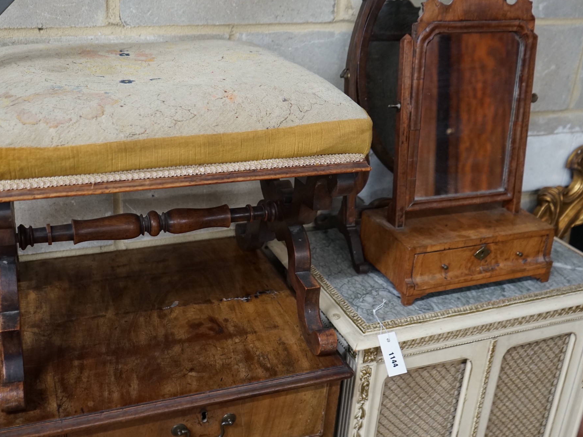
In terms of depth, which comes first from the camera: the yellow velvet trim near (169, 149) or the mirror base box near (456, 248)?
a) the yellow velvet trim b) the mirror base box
a) the yellow velvet trim
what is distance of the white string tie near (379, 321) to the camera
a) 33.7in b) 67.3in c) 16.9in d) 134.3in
b) 67.3in
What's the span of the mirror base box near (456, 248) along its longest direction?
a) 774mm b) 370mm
b) 370mm
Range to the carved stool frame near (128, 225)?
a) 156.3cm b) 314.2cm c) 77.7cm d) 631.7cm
a) 156.3cm
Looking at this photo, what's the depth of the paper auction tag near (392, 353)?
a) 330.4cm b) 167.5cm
b) 167.5cm
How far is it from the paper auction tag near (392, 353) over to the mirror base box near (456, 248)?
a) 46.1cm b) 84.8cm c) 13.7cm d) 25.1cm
d) 25.1cm
